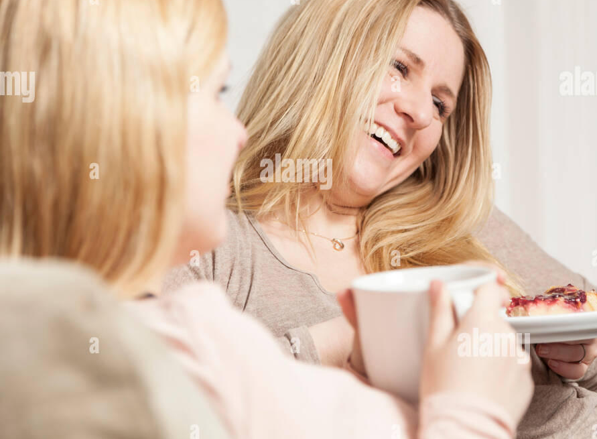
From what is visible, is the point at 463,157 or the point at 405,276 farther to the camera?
the point at 463,157

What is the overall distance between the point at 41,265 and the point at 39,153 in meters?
0.13

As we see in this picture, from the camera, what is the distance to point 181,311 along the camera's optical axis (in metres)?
0.59

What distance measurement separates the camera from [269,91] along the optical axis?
142cm

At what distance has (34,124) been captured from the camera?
57 centimetres

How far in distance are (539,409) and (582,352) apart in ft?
0.31

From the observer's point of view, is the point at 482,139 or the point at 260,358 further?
the point at 482,139

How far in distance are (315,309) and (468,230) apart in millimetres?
386

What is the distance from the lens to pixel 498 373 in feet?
2.08

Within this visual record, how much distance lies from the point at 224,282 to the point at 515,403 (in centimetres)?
64

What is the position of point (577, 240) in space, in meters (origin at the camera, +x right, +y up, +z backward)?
(0.89, -0.07, -2.57)

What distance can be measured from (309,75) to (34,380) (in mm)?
992

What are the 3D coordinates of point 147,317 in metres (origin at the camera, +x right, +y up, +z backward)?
(-0.11, -0.07, -0.58)

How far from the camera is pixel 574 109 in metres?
2.52

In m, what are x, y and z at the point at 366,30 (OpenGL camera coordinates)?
(0.11, 0.32, -1.35)

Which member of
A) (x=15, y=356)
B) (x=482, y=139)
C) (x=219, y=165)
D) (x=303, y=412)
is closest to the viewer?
(x=15, y=356)

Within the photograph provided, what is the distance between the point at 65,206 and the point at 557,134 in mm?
2217

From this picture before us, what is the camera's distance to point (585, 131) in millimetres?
2533

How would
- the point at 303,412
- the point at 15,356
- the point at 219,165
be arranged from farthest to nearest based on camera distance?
1. the point at 219,165
2. the point at 303,412
3. the point at 15,356

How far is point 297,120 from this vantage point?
4.46 ft

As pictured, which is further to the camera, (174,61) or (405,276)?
(405,276)

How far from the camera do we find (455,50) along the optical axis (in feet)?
4.76

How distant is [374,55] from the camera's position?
1337 millimetres
